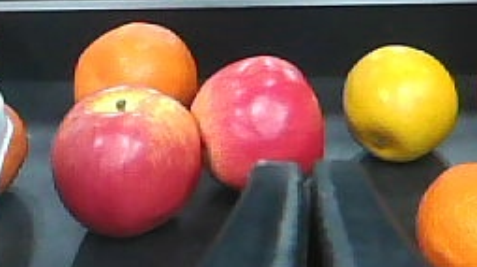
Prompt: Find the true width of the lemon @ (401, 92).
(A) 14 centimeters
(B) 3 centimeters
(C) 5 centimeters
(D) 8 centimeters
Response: (D) 8 centimeters

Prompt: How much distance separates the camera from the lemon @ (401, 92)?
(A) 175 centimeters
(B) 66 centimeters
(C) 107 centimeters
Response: (B) 66 centimeters

